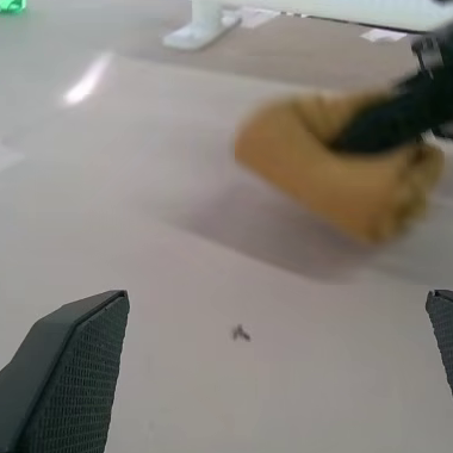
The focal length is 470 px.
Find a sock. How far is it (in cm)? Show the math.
Pixel: (329, 159)
Endpoints: (270, 100), (424, 204)
Size in the image = sqrt((424 - 270)^2 + (204 - 100)^2) = 186 px
True size ≈ 9.3 cm
Distance = focal length * true size / size in the image = 470 * 9.3 / 186 = 23.5 cm
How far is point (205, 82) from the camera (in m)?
0.42
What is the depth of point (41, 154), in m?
0.30
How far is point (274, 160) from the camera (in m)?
0.23
